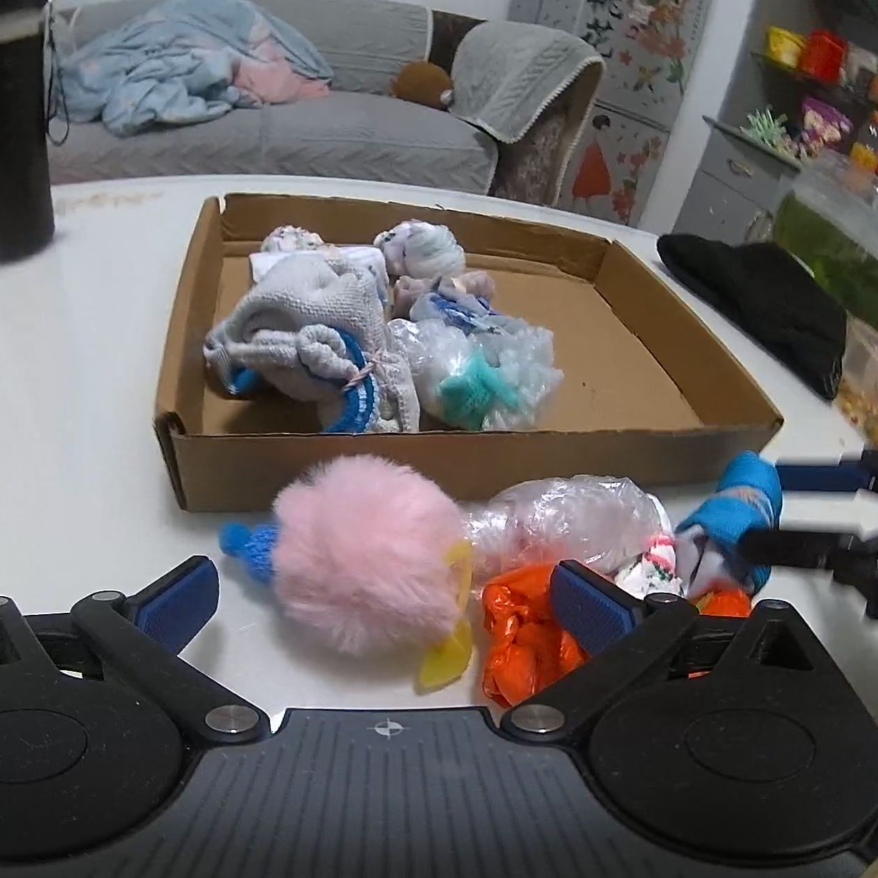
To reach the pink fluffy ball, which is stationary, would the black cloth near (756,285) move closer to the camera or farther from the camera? Closer.
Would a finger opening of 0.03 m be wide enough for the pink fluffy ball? No.
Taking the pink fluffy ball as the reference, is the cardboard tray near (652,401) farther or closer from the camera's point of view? Farther.
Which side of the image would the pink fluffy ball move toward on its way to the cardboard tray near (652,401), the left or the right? Right.
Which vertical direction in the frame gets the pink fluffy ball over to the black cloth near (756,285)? Up.
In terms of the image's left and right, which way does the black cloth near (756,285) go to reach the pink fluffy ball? Left.
